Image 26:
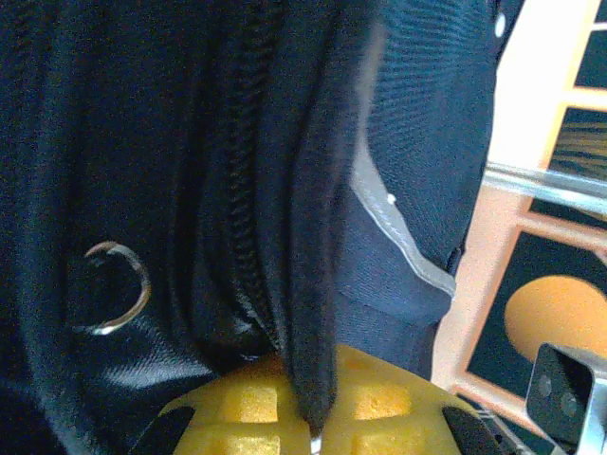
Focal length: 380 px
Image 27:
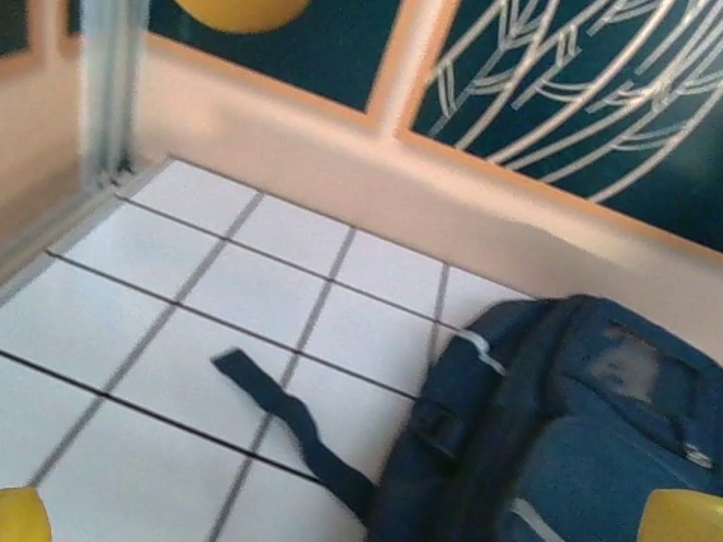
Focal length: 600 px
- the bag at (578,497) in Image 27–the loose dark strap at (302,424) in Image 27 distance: 17.3 centimetres.
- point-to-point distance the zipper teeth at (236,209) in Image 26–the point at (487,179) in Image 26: 84.8 centimetres.
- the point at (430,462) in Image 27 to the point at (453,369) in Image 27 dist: 7.9 centimetres.
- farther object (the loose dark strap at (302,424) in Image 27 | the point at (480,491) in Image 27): The loose dark strap at (302,424) in Image 27.
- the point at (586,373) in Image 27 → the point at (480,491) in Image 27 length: 14.2 centimetres.
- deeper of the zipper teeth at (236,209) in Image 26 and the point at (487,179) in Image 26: The point at (487,179) in Image 26.
